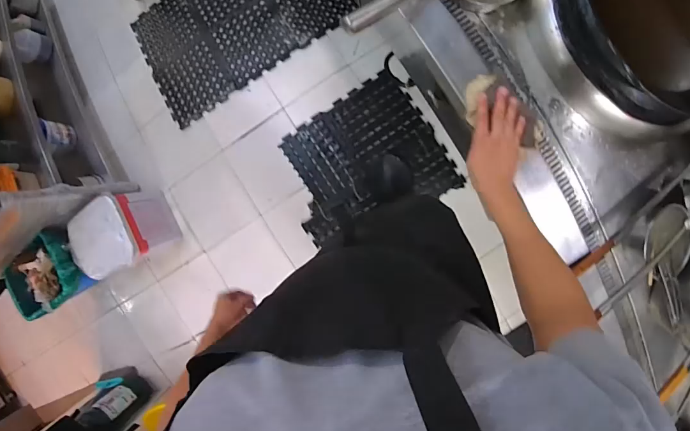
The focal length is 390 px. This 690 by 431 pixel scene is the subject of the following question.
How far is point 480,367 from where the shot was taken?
25.6 centimetres

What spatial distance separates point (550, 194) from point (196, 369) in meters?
0.623

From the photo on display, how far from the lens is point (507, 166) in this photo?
622 millimetres

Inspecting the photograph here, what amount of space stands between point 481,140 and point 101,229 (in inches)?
46.36

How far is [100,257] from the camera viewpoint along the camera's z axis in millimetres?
1152

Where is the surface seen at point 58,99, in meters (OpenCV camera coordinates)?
(-1.230, -0.447, 1.296)

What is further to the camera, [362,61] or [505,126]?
[362,61]

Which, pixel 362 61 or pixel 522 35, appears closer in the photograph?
pixel 522 35

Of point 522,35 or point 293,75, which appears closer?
point 522,35

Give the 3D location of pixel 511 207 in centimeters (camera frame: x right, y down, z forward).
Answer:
(26.7, -0.6, 59.3)

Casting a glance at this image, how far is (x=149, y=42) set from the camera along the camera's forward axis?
4.528 feet

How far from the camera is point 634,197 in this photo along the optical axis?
0.688 m

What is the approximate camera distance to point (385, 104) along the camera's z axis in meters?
1.358

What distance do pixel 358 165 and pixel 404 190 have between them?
199 millimetres

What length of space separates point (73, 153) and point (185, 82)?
0.555 meters

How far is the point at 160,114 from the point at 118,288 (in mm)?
797

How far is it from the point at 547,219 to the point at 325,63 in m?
1.005

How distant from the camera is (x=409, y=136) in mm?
1374

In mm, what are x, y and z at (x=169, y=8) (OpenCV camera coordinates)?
(-735, -837, 1343)

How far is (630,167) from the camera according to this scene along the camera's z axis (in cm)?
68.1

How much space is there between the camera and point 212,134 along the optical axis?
1.411 meters
